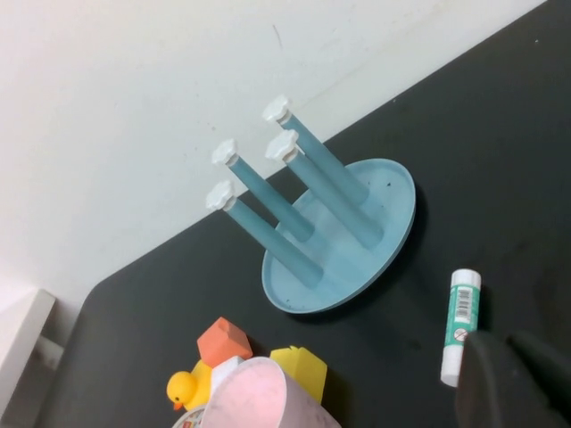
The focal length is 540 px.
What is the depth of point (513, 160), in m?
0.42
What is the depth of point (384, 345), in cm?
39.0
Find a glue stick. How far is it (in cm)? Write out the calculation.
Location: (460, 325)
Endpoints: (454, 387), (468, 269)
Size in pixels = sqrt((468 - 454)**2 + (387 - 269)**2) = 119 px
Actual size ~ 8.0 cm
Depth = focal length * actual size / size in pixels = 540 * 8.0 / 119 = 36.3 cm
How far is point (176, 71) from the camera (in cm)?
59.9
